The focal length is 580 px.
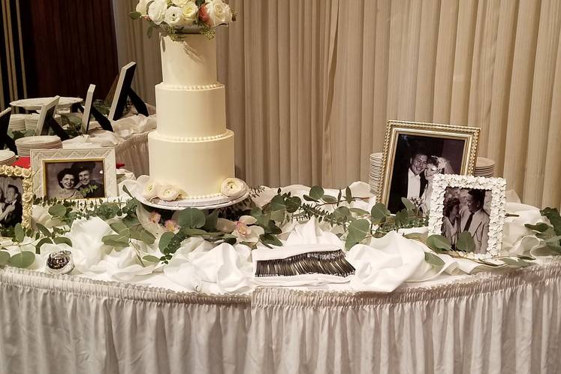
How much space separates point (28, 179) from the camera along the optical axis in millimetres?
1756

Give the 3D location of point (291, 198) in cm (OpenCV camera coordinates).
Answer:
(4, 4, 194)

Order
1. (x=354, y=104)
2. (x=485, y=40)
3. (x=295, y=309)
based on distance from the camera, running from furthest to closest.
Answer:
(x=354, y=104) → (x=485, y=40) → (x=295, y=309)

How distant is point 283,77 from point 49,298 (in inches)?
107

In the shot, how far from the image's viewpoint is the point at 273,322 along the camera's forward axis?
4.92ft

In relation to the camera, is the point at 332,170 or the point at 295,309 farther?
the point at 332,170

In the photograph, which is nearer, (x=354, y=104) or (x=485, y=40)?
(x=485, y=40)

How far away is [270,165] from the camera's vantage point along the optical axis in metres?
4.29

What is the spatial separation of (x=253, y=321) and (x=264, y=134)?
114 inches

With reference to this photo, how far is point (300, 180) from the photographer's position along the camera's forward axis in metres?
4.10

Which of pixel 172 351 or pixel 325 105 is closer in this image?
pixel 172 351

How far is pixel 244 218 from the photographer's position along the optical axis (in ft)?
5.82

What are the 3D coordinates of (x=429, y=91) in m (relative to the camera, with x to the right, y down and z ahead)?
(0.82, -0.52, 3.17)

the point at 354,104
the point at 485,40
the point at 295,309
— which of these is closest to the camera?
the point at 295,309

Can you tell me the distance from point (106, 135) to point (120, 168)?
2.09ft

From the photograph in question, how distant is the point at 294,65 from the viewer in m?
3.89

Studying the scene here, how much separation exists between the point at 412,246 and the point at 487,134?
1.59 m

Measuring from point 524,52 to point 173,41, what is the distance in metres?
1.81

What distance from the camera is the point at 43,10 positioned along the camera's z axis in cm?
434

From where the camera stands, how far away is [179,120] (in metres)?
1.69

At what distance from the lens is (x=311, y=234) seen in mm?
1778

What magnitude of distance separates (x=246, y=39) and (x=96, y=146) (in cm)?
172

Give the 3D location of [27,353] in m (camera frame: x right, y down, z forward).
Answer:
(-0.72, 0.47, 1.64)
